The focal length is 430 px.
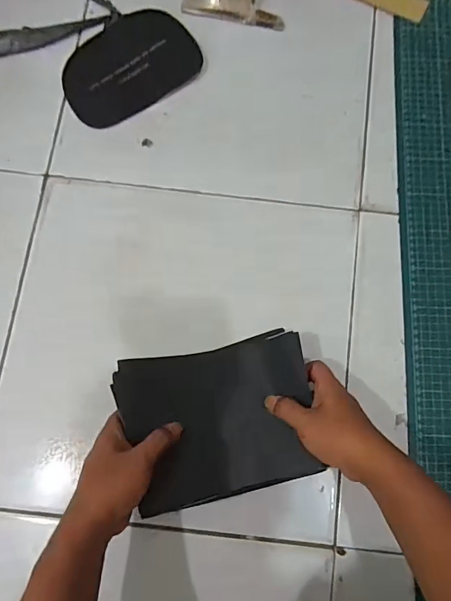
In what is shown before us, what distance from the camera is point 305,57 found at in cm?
62.1

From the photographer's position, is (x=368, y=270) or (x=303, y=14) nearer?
(x=368, y=270)

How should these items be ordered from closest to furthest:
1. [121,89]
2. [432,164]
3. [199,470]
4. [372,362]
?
[199,470]
[372,362]
[432,164]
[121,89]

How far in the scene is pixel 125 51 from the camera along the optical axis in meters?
0.634

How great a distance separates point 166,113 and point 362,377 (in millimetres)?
427

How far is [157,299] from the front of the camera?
1.712ft

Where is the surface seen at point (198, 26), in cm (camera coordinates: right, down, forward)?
(-3.2, -36.7, 63.5)

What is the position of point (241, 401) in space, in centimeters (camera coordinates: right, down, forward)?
(1.9, 11.1, 45.7)

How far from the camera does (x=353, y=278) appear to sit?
1.725 feet

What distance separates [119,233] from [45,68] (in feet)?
0.875

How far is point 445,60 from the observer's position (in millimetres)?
606

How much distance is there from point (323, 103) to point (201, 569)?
0.593 meters

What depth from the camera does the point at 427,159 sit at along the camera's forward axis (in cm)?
56.2

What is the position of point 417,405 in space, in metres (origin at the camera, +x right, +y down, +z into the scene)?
(0.221, 0.123, 0.473)

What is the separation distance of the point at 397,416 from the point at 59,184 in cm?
50.2

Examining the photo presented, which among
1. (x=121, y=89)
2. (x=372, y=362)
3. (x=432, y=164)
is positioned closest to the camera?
(x=372, y=362)

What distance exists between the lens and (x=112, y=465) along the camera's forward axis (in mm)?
392

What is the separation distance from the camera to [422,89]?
0.594m

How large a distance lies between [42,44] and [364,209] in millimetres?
486

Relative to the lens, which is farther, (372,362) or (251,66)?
(251,66)

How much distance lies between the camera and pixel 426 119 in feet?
1.900

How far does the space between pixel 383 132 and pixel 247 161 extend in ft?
0.604

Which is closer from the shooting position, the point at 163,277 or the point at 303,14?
the point at 163,277
